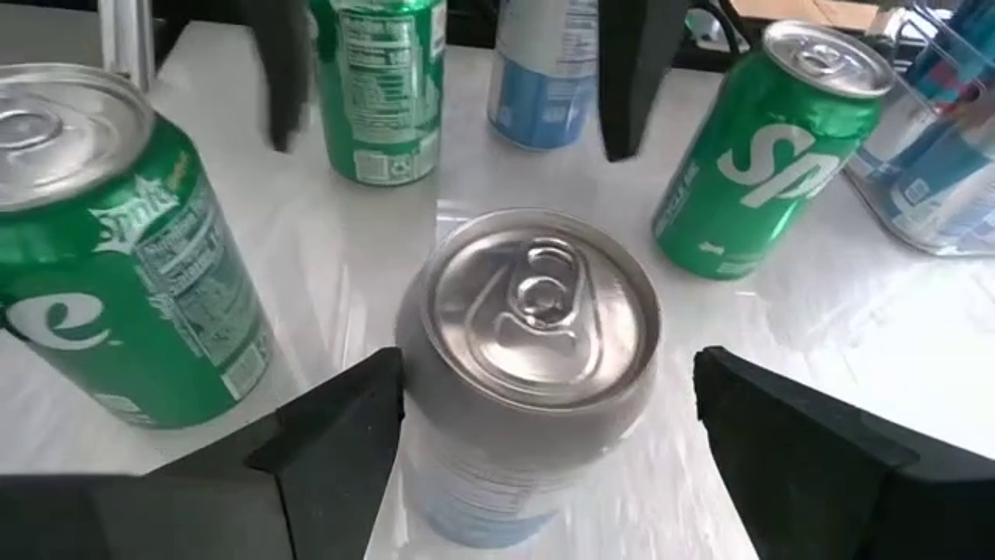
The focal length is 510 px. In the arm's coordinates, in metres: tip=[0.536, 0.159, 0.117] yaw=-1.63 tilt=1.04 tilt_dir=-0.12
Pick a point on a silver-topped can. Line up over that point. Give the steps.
Silver-topped can: pixel (530, 316)
Going straight down, the gripper lands at: (554, 367)
Error right in the picture ≈ -0.006 m
Error up in the picture ≈ 0.008 m
Picture right, in the arm's axes = (cos(yaw), sin(yaw)) = (cos(-1.63), sin(-1.63)) = (-0.059, -0.998)
Picture up, in the arm's axes = (-sin(yaw), cos(yaw)) = (0.998, -0.059)
Move = error right × picture right + error up × picture up = -0.006 × (-0.059, -0.998) + 0.008 × (0.998, -0.059) = (0.008, 0.006) m
Goal = tip + move = (0.536, 0.159) + (0.008, 0.006) = (0.544, 0.165) m
Distance to move = √(0.008² + 0.006²) = 0.010 m
Lined up before the move (within 0.02 m)? 0.010 < 0.02, so yes
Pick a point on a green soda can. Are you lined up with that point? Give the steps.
Green soda can: pixel (796, 111)
Going straight down, the gripper lands at: (554, 367)
Error right in the picture ≈ 0.106 m
Error up in the picture ≈ 0.124 m
Picture right, in the arm's axes = (cos(yaw), sin(yaw)) = (cos(-1.63), sin(-1.63)) = (-0.059, -0.998)
Picture up, in the arm's axes = (-sin(yaw), cos(yaw)) = (0.998, -0.059)
Move = error right × picture right + error up × picture up = 0.106 × (-0.059, -0.998) + 0.124 × (0.998, -0.059) = (0.117, -0.113) m
Goal = tip + move = (0.536, 0.159) + (0.117, -0.113) = (0.653, 0.046) m
Distance to move = √(0.117² + (-0.113)²) = 0.163 m
Lined up (within 0.02 m)? 0.163 ≥ 0.02, so no
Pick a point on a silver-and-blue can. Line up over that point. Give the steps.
Silver-and-blue can: pixel (544, 83)
Going straight down, the gripper lands at: (554, 367)
Error right in the picture ≈ 0.016 m
Error up in the picture ≈ 0.216 m
Picture right, in the arm's axes = (cos(yaw), sin(yaw)) = (cos(-1.63), sin(-1.63)) = (-0.059, -0.998)
Picture up, in the arm's axes = (-sin(yaw), cos(yaw)) = (0.998, -0.059)
Move = error right × picture right + error up × picture up = 0.016 × (-0.059, -0.998) + 0.216 × (0.998, -0.059) = (0.215, -0.029) m
Goal = tip + move = (0.536, 0.159) + (0.215, -0.029) = (0.751, 0.130) m
Distance to move = √(0.215² + (-0.029)²) = 0.217 m
Lined up before the move (within 0.02 m)? 0.217 ≥ 0.02, so no
